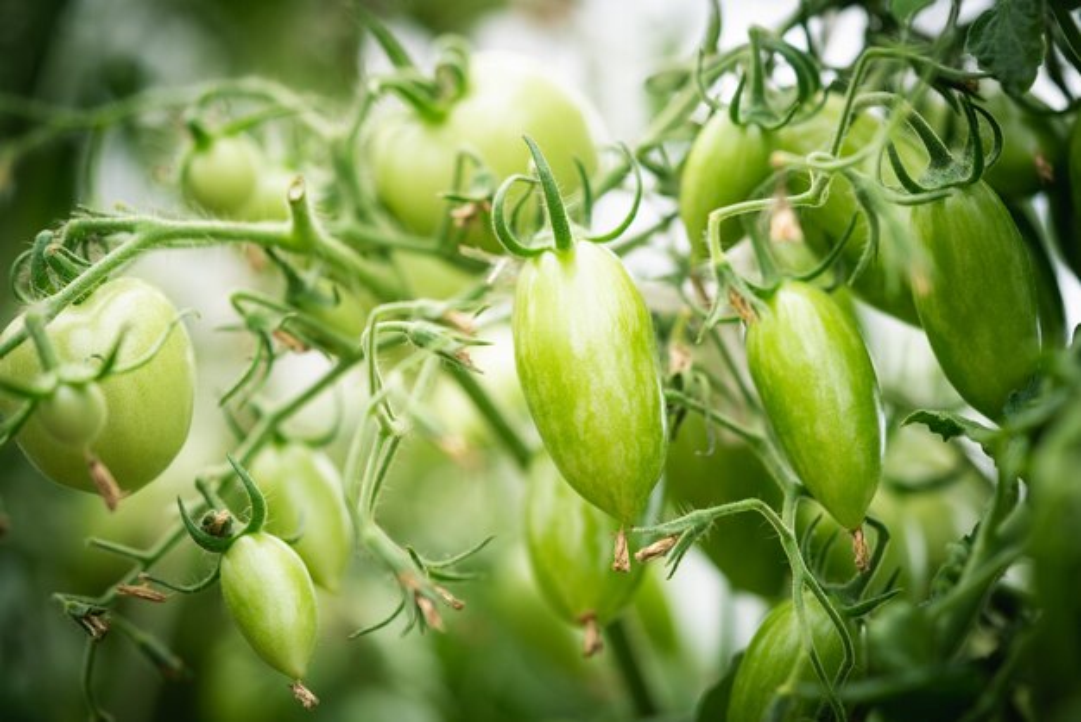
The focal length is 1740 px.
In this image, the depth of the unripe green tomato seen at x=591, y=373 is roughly 15.4 inches.
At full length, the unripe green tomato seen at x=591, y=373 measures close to 2.5 inches.
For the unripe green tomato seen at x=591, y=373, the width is 1.2 inches.
